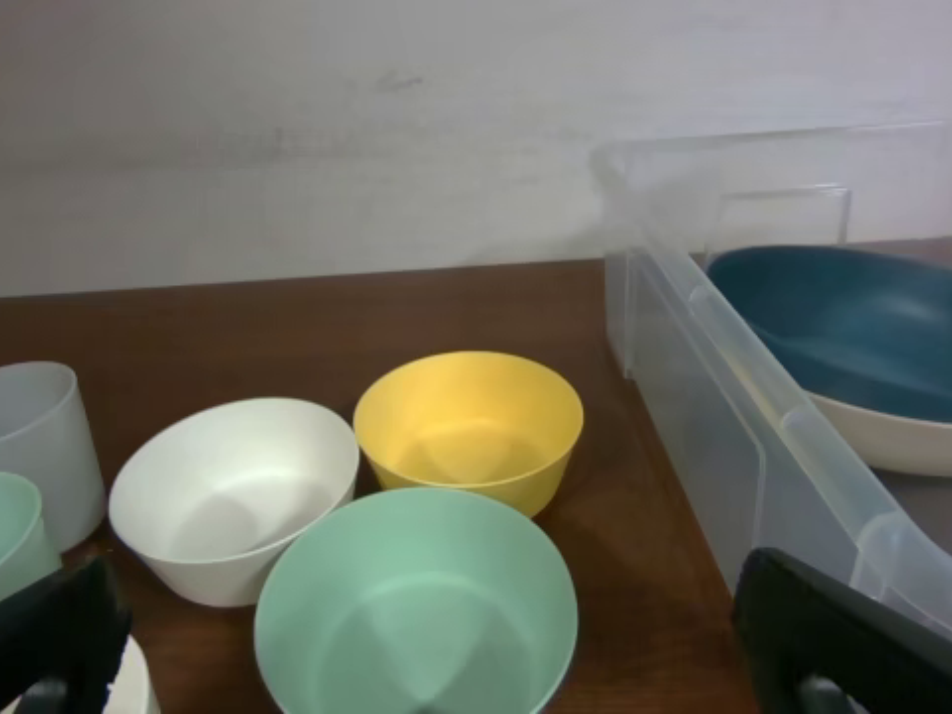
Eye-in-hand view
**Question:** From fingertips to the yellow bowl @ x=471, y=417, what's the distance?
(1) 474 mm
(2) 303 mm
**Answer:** 2

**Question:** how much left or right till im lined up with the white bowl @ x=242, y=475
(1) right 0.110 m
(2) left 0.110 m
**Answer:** 2

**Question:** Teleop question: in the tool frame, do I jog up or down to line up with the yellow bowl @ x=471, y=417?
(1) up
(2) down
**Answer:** 2

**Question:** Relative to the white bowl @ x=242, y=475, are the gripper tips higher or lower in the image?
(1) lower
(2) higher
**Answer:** 1

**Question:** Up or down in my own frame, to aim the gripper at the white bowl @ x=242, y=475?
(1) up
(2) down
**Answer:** 2

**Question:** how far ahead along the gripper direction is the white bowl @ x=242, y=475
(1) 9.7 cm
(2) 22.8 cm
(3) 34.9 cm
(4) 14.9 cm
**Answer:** 2

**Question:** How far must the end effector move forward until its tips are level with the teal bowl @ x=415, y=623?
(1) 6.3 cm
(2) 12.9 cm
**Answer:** 2

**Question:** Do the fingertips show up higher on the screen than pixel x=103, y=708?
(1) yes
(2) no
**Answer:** 1

